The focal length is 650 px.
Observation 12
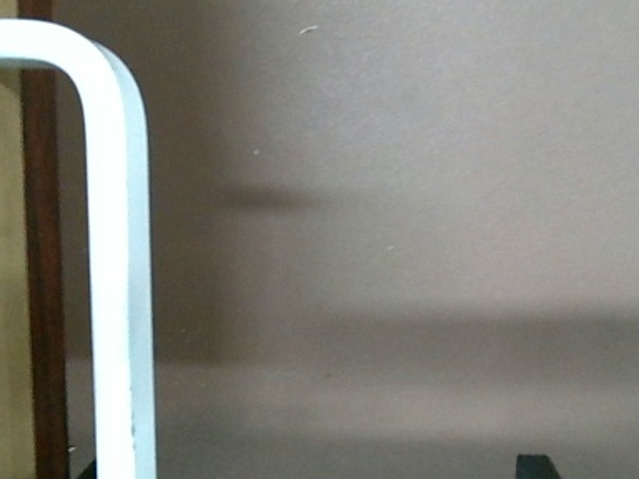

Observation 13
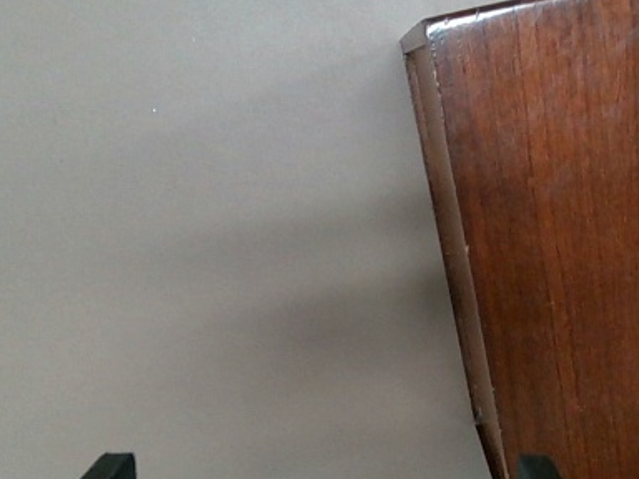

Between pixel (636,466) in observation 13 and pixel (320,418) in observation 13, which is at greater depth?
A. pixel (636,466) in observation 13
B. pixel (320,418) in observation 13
B

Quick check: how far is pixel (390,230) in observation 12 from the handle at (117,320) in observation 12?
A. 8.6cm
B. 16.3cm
B

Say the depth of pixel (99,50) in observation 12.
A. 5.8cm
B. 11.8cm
B

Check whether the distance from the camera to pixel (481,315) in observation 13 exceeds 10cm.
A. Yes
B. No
A

